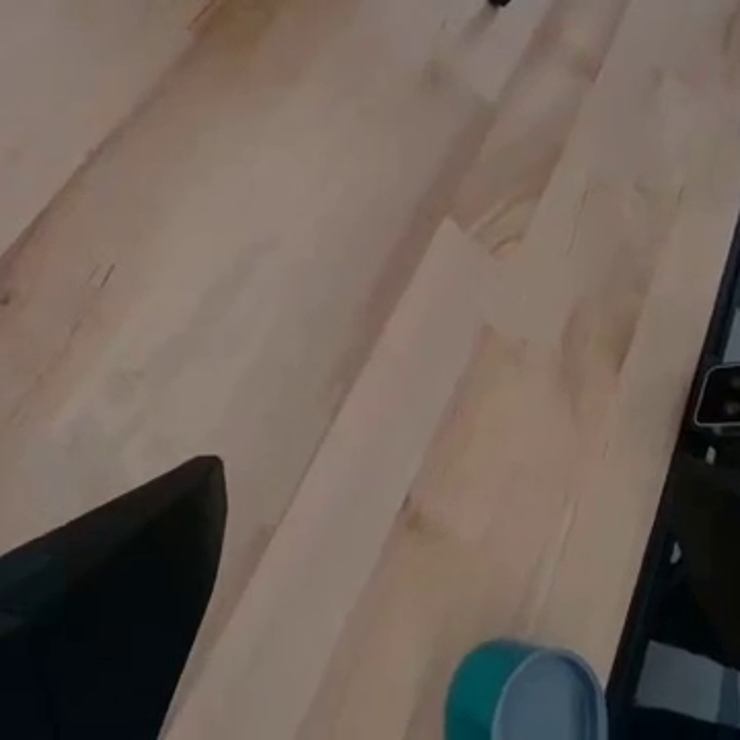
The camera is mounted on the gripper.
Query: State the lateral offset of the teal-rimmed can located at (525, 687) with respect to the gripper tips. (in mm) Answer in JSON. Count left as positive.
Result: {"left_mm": -43}
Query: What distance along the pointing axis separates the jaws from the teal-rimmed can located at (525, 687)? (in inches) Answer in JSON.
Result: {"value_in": 4.9}
